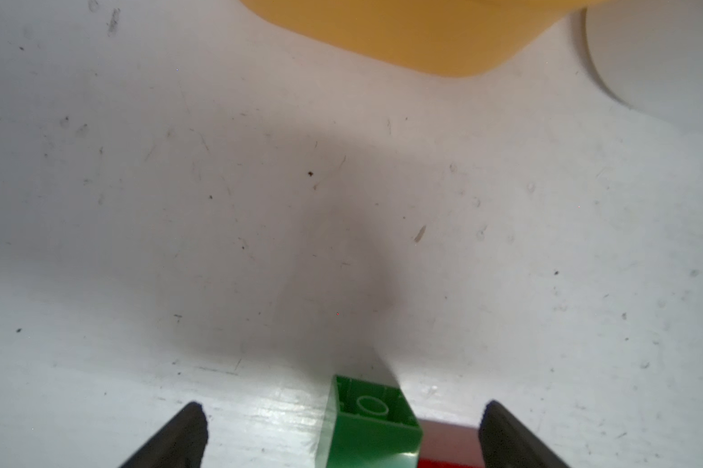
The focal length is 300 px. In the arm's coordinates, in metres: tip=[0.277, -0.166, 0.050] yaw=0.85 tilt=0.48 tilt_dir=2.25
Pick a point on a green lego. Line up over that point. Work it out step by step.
Green lego: at (371, 437)
Going straight down, the gripper lands at: (329, 364)
Offset right in the picture ≈ 0.013 m
Offset up in the picture ≈ -0.013 m
Picture right, in the arm's axes = (cos(yaw), sin(yaw)) = (cos(0.85), sin(0.85)) = (0.660, 0.751)
Picture up, in the arm's axes = (-sin(yaw), cos(yaw)) = (-0.751, 0.660)
Move = offset right × picture right + offset up × picture up = 0.013 × (0.660, 0.751) + (-0.013) × (-0.751, 0.660) = (0.018, 0.001) m
Target = tip + move = (0.277, -0.166) + (0.018, 0.001) = (0.295, -0.165) m
Distance to move = √(0.018² + 0.001²) = 0.018 m
Lined up before the move (within 0.02 m)? 0.018 < 0.02, so yes
